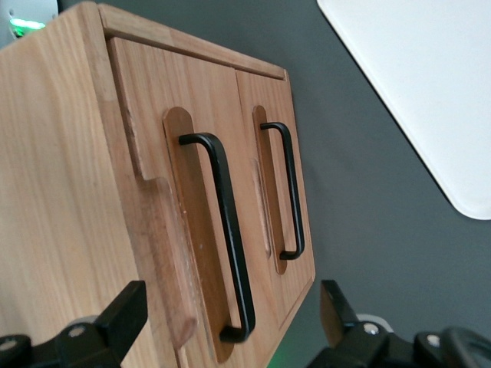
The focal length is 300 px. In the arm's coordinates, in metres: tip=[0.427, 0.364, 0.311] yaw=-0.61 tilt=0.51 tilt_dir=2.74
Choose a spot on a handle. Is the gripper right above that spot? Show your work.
Handle: pixel (231, 333)
Going straight down, the gripper lands at: (350, 173)
Gap right in the picture: about -0.039 m
Gap up in the picture: about -0.087 m
Picture right, in the arm's axes = (cos(yaw), sin(yaw)) = (cos(-0.61), sin(-0.61)) = (0.820, -0.573)
Picture up, in the arm's axes = (-sin(yaw), cos(yaw)) = (0.573, 0.820)
Move = gap right * picture right + gap up * picture up = -0.039 * (0.820, -0.573) + (-0.087) * (0.573, 0.820) = (-0.082, -0.049) m
Goal = tip + move = (0.427, 0.364) + (-0.082, -0.049) = (0.345, 0.315) m
Distance to move = sqrt((-0.082)^2 + (-0.049)^2) = 0.096 m
Lined up (within 0.02 m)? 0.096 >= 0.02, so no
